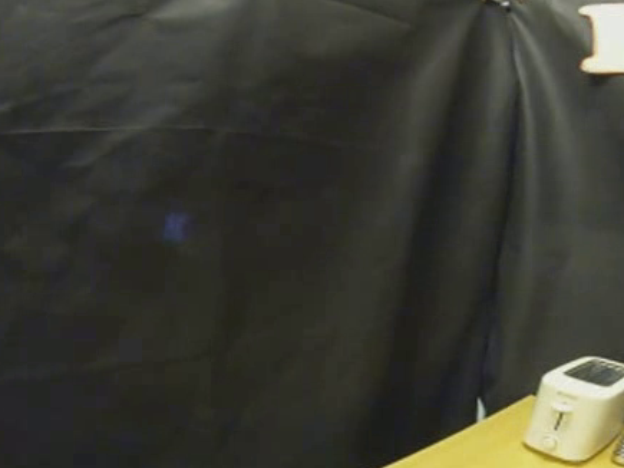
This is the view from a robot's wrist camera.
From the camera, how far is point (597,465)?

53.2 cm.

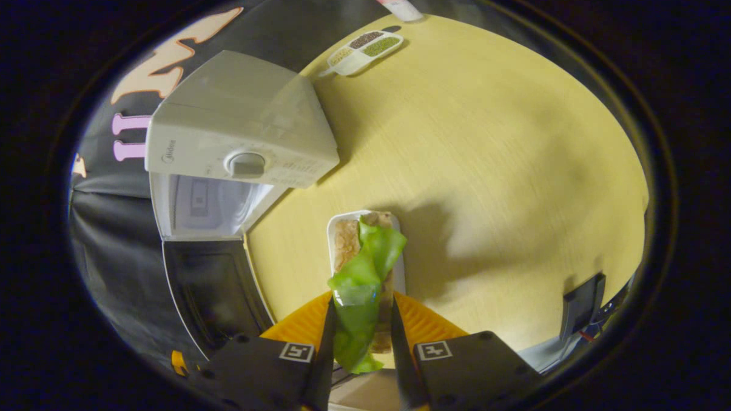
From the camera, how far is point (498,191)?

15.3 cm.

